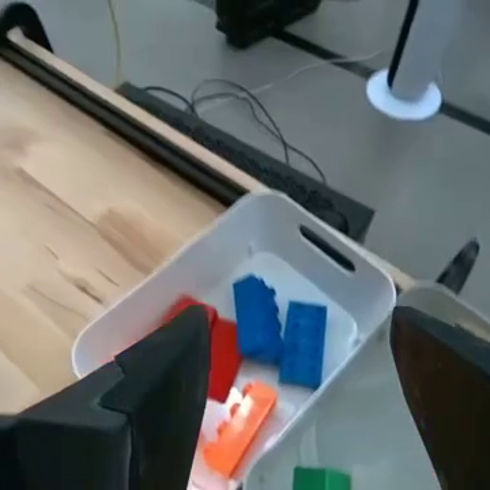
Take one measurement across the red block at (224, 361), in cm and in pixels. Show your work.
Actual span ≈ 6.1 cm
Edge pixels: (223, 400), (227, 320)
Span in pixels = √((227 - 223)² + (400 - 320)²) = 80 px
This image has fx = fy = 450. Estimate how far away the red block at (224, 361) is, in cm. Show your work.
Depth = focal length · actual span / span in pixels = 450 · 6.1 / 80 = 34.3 cm
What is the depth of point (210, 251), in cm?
35.0
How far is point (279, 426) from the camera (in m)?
0.333
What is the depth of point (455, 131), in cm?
168.2
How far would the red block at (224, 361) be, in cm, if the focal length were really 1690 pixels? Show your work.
Depth = focal length · actual span / span in pixels = 1690 · 6.1 / 80 = 128.9 cm
